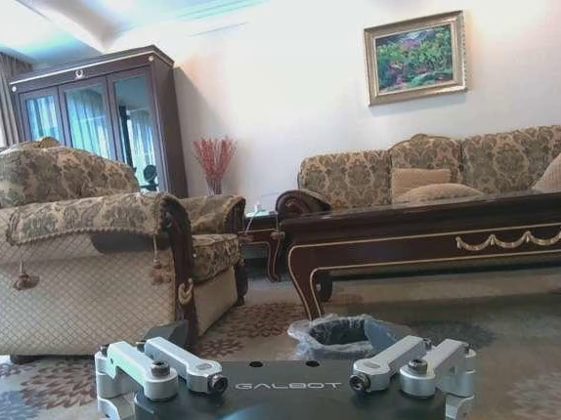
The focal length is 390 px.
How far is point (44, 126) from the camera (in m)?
3.731
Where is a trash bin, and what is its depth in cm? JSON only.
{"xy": [330, 337], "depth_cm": 98.5}
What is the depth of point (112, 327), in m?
1.505
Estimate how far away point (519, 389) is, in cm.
104.3
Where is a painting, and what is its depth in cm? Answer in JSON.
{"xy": [415, 56], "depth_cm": 325.5}
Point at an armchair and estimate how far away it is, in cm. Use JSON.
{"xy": [96, 261], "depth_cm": 152.1}
